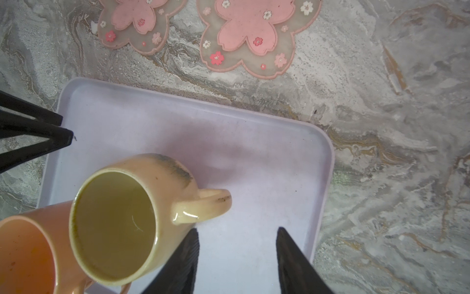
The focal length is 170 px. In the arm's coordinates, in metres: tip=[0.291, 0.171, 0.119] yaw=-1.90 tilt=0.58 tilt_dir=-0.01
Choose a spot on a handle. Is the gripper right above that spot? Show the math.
Handle: at (196, 210)
Where the gripper would land: (251, 195)
Offset right in the image ~ -0.031 m
Offset up in the image ~ 0.007 m (measured in the arm's xy plane; from this camera angle, the point appears below the landing spot)
Image right, in the arm's axes = (cos(yaw), sin(yaw)) = (cos(-1.90), sin(-1.90)) = (-0.323, -0.946)
Image up, in the arm's axes = (-sin(yaw), cos(yaw)) = (0.946, -0.323)
Move = offset right * image right + offset up * image up = -0.031 * (-0.323, -0.946) + 0.007 * (0.946, -0.323) = (0.017, 0.027) m
Target = tip + move = (0.291, 0.171) + (0.017, 0.027) = (0.308, 0.198) m
Distance to move = sqrt(0.017**2 + 0.027**2) = 0.032 m
Lined up (within 0.02 m)? 0.032 >= 0.02, so no
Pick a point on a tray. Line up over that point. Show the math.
Tray: at (260, 155)
Where the gripper would land: (251, 195)
Offset right in the image ~ 0.011 m
Offset up in the image ~ 0.045 m
Image right, in the arm's axes = (cos(yaw), sin(yaw)) = (cos(-1.90), sin(-1.90)) = (-0.323, -0.946)
Image up, in the arm's axes = (-sin(yaw), cos(yaw)) = (0.946, -0.323)
Move = offset right * image right + offset up * image up = 0.011 * (-0.323, -0.946) + 0.045 * (0.946, -0.323) = (0.039, -0.025) m
Target = tip + move = (0.291, 0.171) + (0.039, -0.025) = (0.330, 0.146) m
Distance to move = sqrt(0.039**2 + (-0.025)**2) = 0.046 m
Lined up before the move (within 0.02 m)? 0.046 >= 0.02, so no
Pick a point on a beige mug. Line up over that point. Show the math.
Beige mug: at (40, 267)
Where the gripper would land: (251, 195)
Offset right in the image ~ -0.222 m
Offset up in the image ~ -0.066 m
Image right, in the arm's axes = (cos(yaw), sin(yaw)) = (cos(-1.90), sin(-1.90)) = (-0.323, -0.946)
Image up, in the arm's axes = (-sin(yaw), cos(yaw)) = (0.946, -0.323)
Move = offset right * image right + offset up * image up = -0.222 * (-0.323, -0.946) + (-0.066) * (0.946, -0.323) = (0.009, 0.231) m
Target = tip + move = (0.291, 0.171) + (0.009, 0.231) = (0.300, 0.402) m
Distance to move = sqrt(0.009**2 + 0.231**2) = 0.231 m
Lined up before the move (within 0.02 m)? 0.231 >= 0.02, so no
